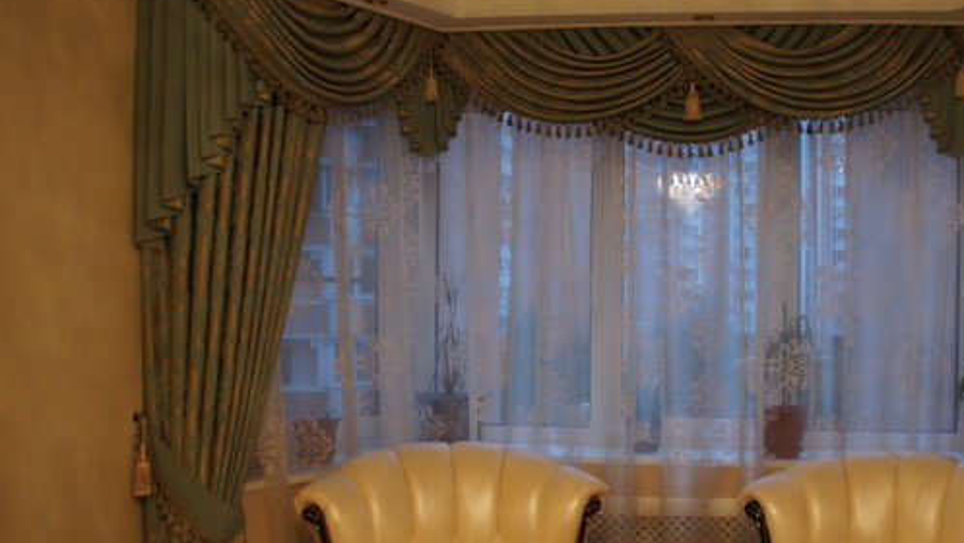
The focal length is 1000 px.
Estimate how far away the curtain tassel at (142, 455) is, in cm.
305.0
